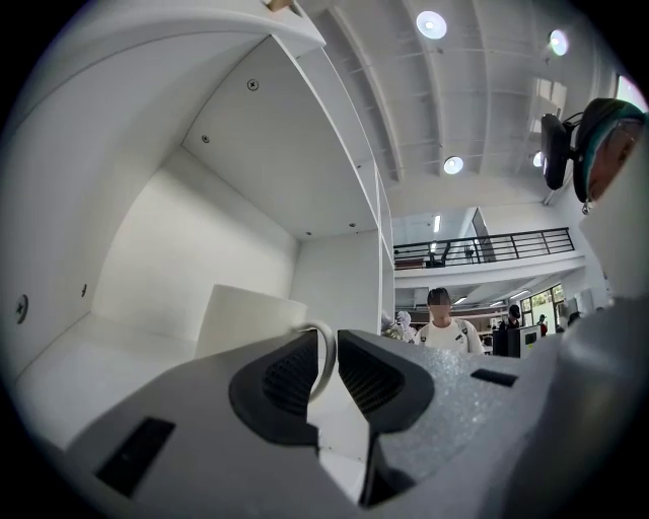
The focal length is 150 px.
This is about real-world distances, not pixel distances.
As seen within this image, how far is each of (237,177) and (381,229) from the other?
597 millimetres

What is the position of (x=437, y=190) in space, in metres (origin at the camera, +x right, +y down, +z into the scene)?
(3.518, -2.147, 4.010)

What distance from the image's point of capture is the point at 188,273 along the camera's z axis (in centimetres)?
20.0

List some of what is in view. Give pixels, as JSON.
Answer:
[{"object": "cup", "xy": [249, 318]}]

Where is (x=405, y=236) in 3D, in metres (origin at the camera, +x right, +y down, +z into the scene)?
(2.914, -0.776, 5.303)

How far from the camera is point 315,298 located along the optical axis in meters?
0.363

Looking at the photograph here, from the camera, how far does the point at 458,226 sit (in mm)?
4411

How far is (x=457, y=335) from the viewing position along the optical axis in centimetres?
80.5

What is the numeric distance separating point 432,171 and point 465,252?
259.6 cm

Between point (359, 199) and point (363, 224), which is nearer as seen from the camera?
point (359, 199)

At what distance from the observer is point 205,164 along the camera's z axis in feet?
0.719

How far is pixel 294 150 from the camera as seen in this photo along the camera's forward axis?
0.654 ft

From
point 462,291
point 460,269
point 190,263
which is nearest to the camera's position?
point 190,263

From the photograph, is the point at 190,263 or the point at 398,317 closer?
the point at 190,263

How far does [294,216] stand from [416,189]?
5.376m

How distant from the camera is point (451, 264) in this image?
3.631 meters

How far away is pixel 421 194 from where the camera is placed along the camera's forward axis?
426.6 centimetres

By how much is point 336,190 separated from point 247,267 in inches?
9.33
